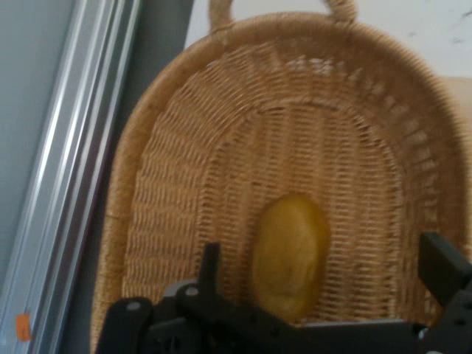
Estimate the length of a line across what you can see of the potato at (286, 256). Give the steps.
True size ~ 5.6 cm
Endpoints: (252, 249), (324, 264)
Size in pixels = sqrt((324 - 252)**2 + (264 - 249)**2) = 74 px
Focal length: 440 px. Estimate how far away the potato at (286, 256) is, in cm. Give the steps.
Distance from the camera = focal length * true size / size in pixels = 440 * 5.6 / 74 = 33.3 cm
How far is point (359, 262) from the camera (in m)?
0.335
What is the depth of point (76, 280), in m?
0.452
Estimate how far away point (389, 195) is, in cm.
33.9
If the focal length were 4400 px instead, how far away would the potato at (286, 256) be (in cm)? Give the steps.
Distance from the camera = focal length * true size / size in pixels = 4400 * 5.6 / 74 = 333.0 cm
